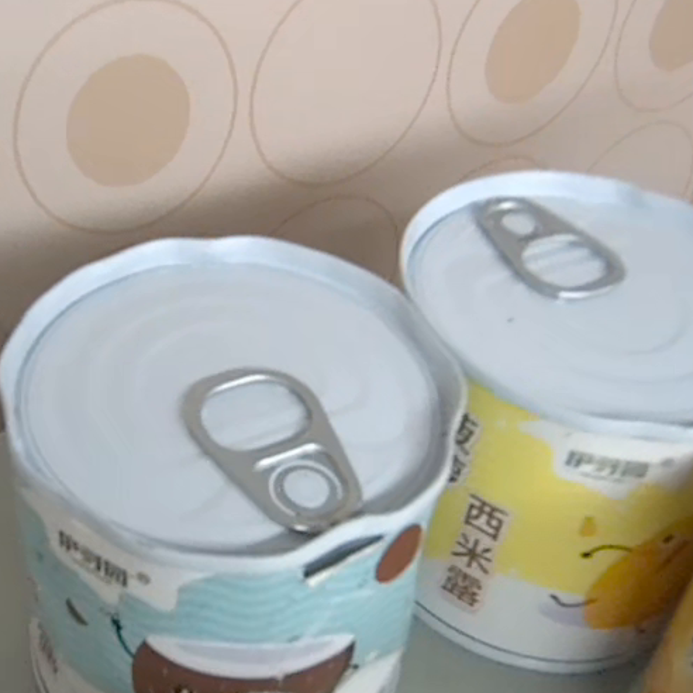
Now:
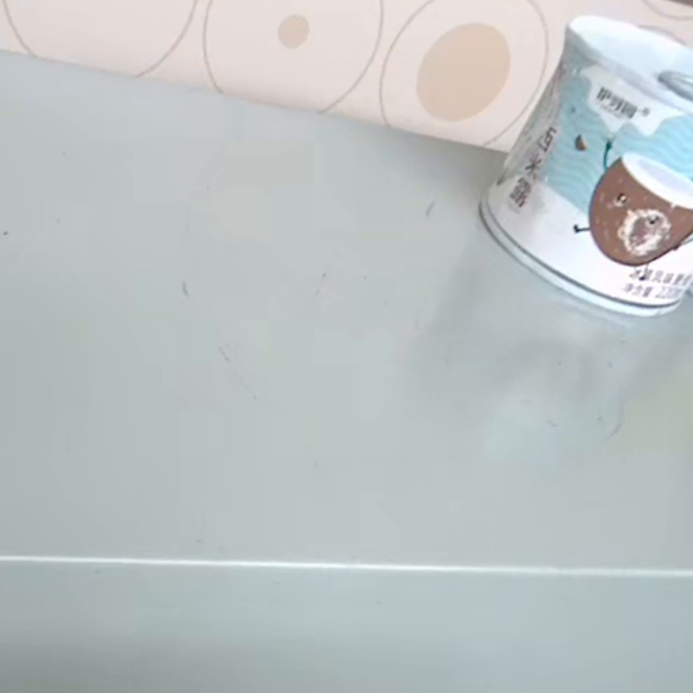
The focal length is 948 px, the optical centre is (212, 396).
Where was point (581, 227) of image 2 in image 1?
out of view
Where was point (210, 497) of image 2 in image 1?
out of view
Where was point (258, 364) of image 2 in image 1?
out of view
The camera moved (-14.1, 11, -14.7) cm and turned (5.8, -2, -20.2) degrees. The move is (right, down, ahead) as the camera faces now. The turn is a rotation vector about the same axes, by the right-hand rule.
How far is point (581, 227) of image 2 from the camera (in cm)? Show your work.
In image 1: out of view, so can't triangulate
Depth ≈ 29.6 cm
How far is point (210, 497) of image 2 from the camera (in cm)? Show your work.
In image 1: out of view, so can't triangulate
Depth ≈ 18.5 cm
